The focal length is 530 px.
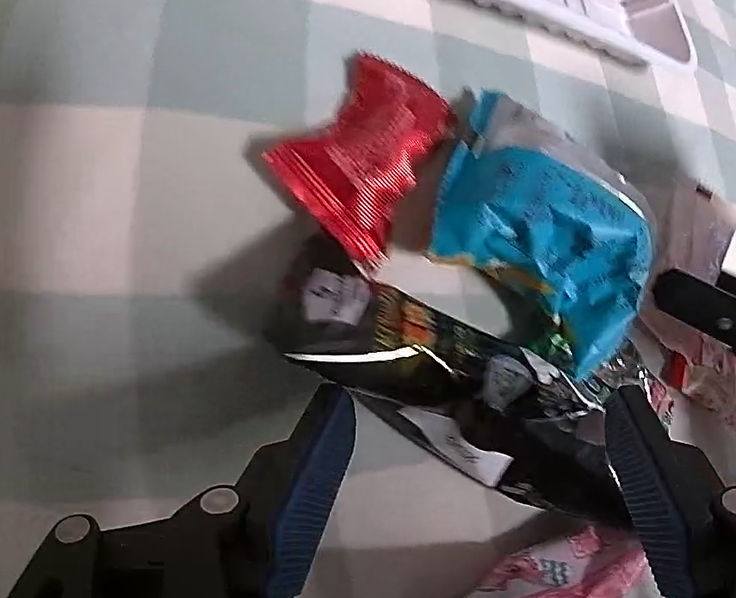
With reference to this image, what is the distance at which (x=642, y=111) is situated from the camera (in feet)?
0.965

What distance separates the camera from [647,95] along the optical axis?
0.301 meters

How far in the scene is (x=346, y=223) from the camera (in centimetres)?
17.7

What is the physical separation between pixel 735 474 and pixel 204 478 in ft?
1.002

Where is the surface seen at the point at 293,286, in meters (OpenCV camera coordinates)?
(-0.025, -0.004, 0.179)

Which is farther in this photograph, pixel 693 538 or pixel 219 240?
pixel 219 240

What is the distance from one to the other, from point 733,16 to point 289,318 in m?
0.606

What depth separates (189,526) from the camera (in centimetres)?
7.6

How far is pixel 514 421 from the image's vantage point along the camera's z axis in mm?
152

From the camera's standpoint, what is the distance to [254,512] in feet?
0.262

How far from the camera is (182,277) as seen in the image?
164 millimetres

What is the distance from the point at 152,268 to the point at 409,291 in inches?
3.63

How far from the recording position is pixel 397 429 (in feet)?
0.595

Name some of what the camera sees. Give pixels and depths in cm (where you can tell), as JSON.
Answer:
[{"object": "checked table", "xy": [21, 97]}, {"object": "red packet", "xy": [361, 158], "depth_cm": 18.4}, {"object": "black bag", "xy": [460, 389], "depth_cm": 15.0}, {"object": "bright blue bag", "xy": [546, 244], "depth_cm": 17.7}, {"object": "pink packet", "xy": [539, 587], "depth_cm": 17.3}, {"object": "white tray", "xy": [632, 41], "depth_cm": 24.9}]

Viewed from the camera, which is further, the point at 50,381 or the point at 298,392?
the point at 298,392

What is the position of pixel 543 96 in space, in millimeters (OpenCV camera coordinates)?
(89, -106, 252)

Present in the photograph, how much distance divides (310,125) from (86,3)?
0.347 feet

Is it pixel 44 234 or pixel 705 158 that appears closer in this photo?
pixel 44 234
